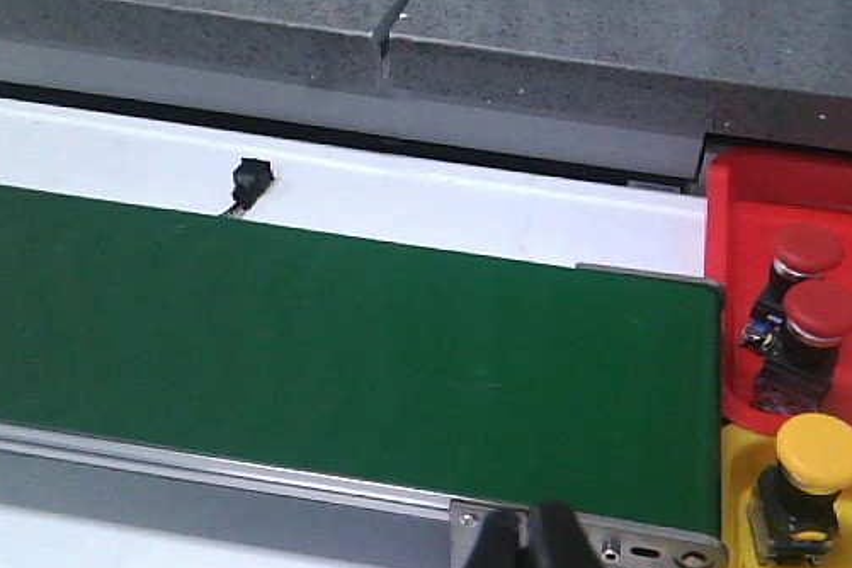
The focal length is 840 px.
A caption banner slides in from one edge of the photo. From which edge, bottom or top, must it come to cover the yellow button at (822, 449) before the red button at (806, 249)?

Bottom

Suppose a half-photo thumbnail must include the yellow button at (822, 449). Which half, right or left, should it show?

Right

